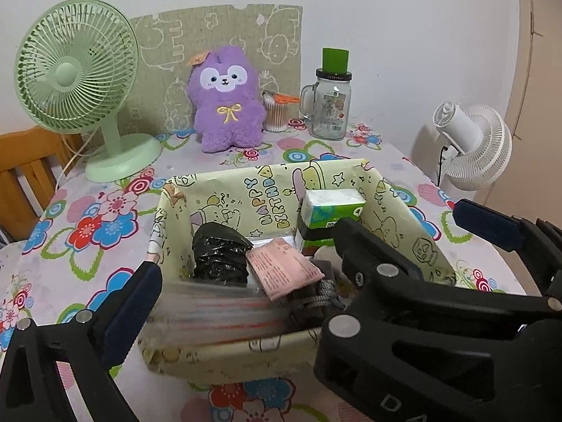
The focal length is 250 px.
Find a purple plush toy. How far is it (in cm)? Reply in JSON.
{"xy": [222, 86], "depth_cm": 42.7}
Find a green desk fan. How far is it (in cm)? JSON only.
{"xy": [76, 65], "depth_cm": 23.4}
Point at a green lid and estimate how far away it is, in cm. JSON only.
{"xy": [335, 59], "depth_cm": 40.5}
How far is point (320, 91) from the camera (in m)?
0.449
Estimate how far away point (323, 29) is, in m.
0.481
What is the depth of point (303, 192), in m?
0.237
